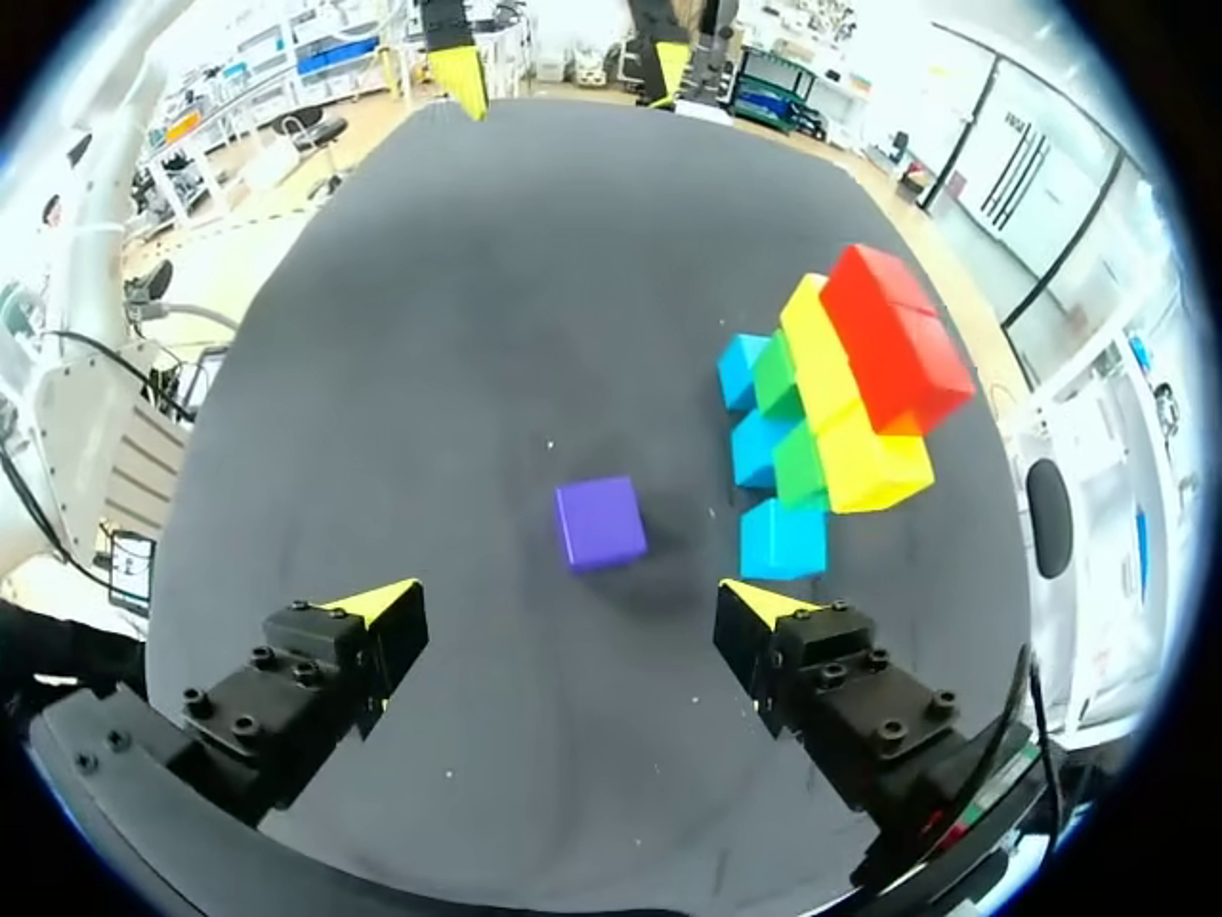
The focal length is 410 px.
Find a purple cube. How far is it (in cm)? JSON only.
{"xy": [602, 522], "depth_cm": 14.6}
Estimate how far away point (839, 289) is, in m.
0.117
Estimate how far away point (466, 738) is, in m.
0.130
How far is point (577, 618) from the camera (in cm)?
15.8
